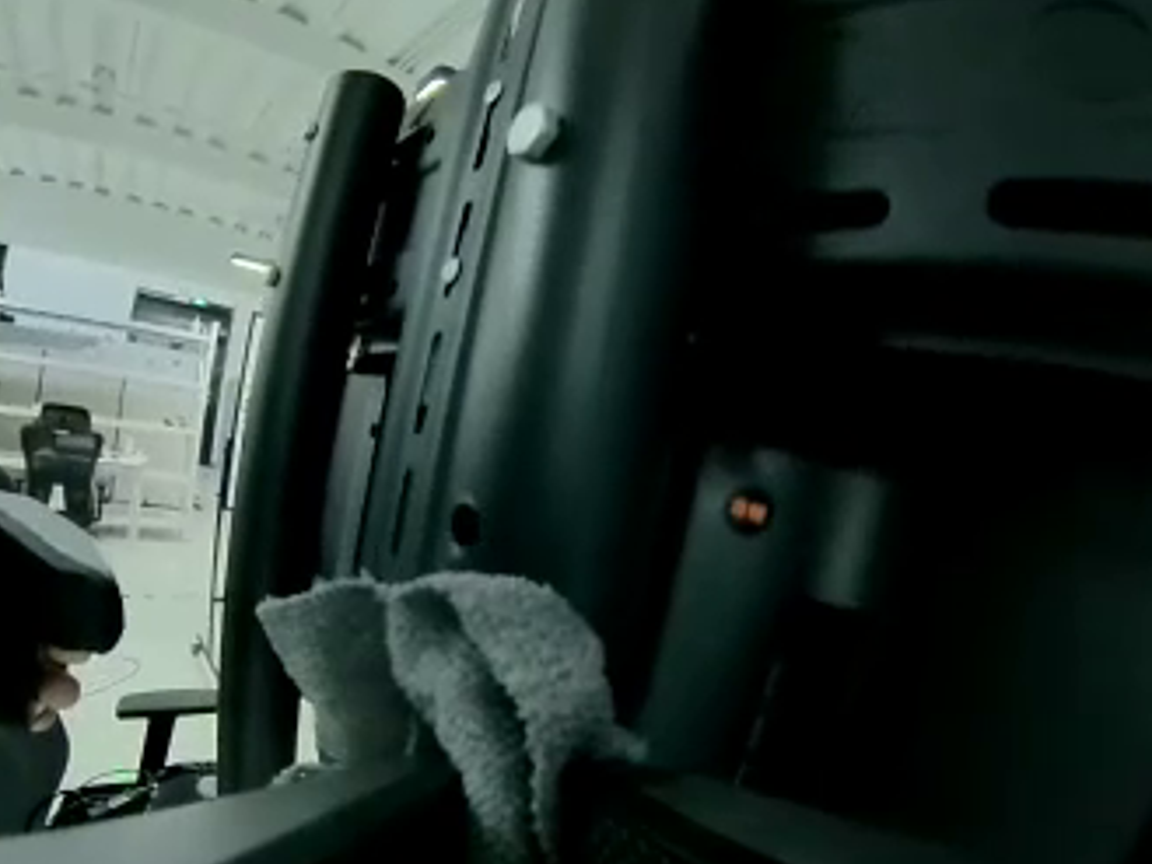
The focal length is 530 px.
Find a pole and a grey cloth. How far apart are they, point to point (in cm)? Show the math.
Pole: pixel (313, 404), depth ≈ 26.8 cm
Grey cloth: pixel (460, 680), depth ≈ 10.1 cm
Difference across the image ≈ 12.6 cm
Depth difference = 26.8 - 10.1 = 16.7 cm
Total distance = sqrt(difference across the image^2 + depth difference^2) = sqrt(12.6^2 + 16.7^2) = 20.9 cm
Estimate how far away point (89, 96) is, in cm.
211.7
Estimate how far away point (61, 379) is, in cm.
371.9
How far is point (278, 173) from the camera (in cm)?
313.6
